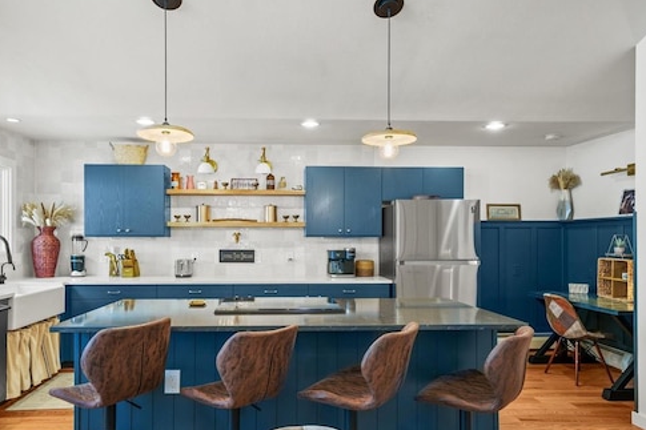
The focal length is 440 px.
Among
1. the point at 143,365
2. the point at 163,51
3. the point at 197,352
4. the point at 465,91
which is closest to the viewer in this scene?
the point at 143,365

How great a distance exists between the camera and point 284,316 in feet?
7.85

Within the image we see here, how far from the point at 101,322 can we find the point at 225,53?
2269mm

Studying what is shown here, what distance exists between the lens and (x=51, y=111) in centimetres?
382

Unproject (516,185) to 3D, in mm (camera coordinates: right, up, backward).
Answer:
(2335, 344, -5580)

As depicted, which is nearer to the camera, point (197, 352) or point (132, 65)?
point (197, 352)

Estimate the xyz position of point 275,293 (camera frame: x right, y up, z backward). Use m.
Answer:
(-0.52, -0.85, -4.62)

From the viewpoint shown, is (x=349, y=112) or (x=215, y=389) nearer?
(x=215, y=389)

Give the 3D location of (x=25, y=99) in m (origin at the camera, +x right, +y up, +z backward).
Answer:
(-2.59, 1.01, -3.68)

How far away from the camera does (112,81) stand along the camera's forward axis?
11.8ft

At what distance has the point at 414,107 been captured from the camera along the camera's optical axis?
4.08m

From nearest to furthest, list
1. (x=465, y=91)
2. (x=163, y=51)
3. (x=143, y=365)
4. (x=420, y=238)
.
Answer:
(x=143, y=365) < (x=163, y=51) < (x=465, y=91) < (x=420, y=238)

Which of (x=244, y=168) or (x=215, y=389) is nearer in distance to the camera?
(x=215, y=389)

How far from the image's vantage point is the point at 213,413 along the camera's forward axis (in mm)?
2268

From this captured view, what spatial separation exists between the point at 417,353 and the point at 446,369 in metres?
0.19

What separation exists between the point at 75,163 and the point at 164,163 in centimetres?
102

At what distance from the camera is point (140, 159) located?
4763 mm

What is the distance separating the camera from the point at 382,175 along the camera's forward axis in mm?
5063

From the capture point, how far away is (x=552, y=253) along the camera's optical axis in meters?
5.54

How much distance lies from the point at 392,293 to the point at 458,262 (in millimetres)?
763

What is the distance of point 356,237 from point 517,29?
2.62 metres

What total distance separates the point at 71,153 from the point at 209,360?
3.78 metres

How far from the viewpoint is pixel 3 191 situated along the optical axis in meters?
4.35
